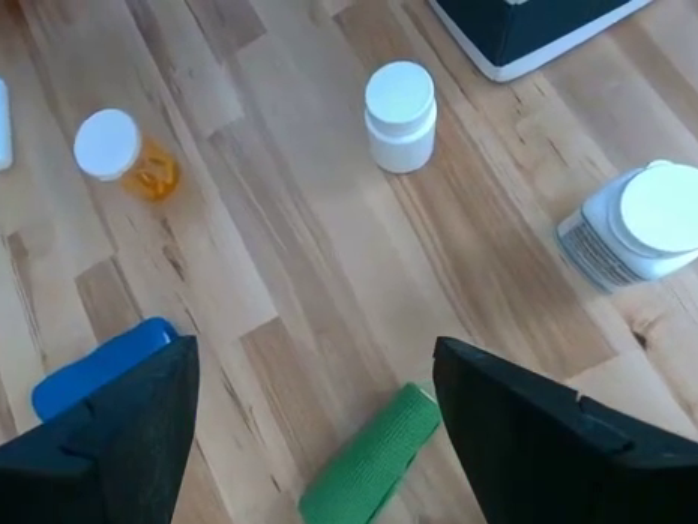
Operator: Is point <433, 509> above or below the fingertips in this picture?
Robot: Below.
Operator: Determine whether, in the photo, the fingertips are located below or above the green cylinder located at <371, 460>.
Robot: Above.
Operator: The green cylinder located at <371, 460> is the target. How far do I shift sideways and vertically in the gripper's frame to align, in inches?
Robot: Right: 1.6 in, down: 5.5 in.
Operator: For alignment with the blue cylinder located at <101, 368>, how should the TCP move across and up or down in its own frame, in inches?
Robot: Left: 5.2 in, down: 4.7 in.
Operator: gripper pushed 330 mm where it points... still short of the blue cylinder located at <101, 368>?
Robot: No.
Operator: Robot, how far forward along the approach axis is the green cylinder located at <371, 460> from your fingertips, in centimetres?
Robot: About 12.6 cm.
